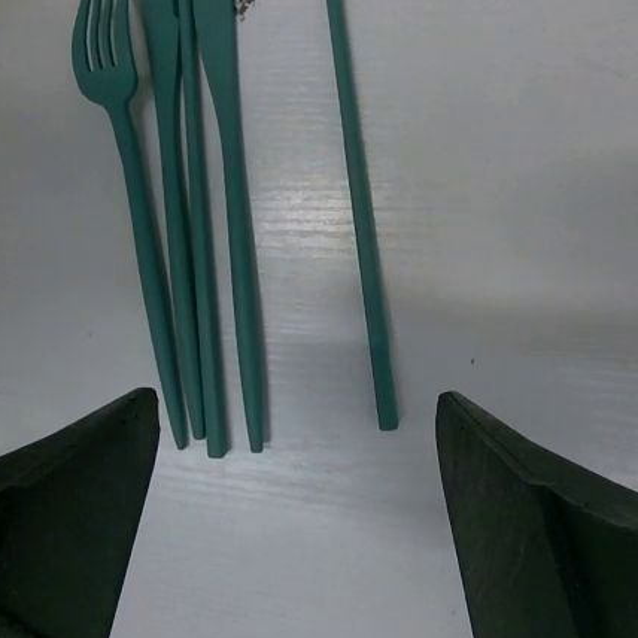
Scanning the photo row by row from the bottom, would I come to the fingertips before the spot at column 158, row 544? no
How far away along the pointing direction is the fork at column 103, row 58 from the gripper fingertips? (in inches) 4.8 inches
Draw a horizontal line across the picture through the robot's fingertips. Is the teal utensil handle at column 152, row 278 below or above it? above
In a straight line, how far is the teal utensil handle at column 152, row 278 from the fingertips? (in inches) 3.9 inches
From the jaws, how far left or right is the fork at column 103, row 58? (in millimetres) left: 70 millimetres
